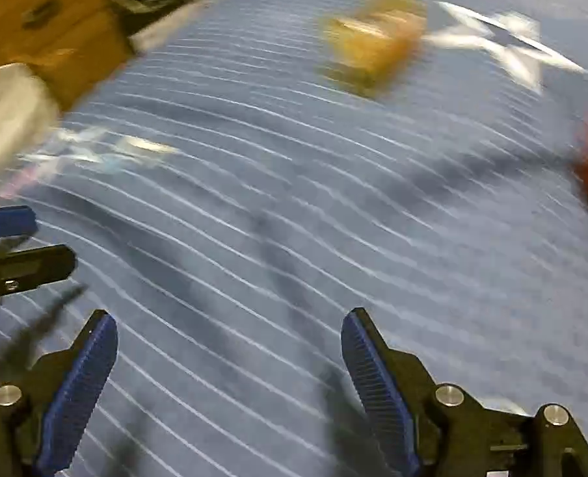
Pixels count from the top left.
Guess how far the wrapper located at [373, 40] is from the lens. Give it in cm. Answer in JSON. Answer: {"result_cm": 26.6}
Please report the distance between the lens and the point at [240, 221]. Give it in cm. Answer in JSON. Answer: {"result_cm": 21.6}
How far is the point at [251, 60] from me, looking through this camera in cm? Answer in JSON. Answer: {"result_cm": 32.1}
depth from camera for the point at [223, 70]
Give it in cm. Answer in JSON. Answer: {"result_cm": 31.5}
